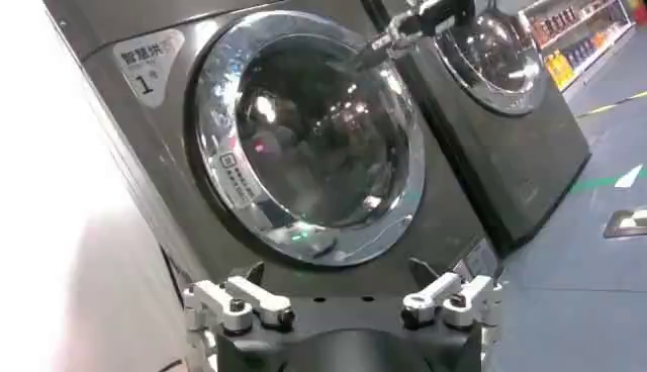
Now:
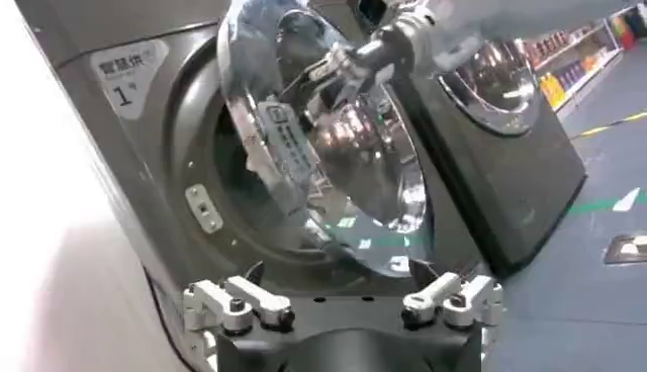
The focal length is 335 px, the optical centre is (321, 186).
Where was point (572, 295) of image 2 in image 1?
[573, 268]
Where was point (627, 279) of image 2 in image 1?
[625, 252]
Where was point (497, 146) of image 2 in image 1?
[502, 126]
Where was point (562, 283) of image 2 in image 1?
[563, 257]
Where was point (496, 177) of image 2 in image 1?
[501, 156]
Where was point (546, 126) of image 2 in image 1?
[551, 106]
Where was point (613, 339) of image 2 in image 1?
[609, 306]
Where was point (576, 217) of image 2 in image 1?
[579, 195]
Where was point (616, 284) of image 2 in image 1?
[614, 257]
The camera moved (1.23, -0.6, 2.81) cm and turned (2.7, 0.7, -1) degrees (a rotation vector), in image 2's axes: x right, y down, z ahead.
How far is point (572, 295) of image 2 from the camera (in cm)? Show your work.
Same point in image 1: (573, 268)
Lens distortion: small
Without the rotation = (573, 268) rotated by (-2.7, -0.7, 1) degrees = (568, 289)
Shift in y = 289 - 295 = -6 px, too small to triangulate
Depth: about 70.3 cm
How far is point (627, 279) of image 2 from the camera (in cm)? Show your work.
Same point in image 1: (625, 252)
Lens distortion: small
Without the rotation = (625, 252) rotated by (-2.7, -0.7, 1) degrees = (620, 273)
Shift in x = 620 - 627 = -7 px, too small to triangulate
Depth: about 66.5 cm
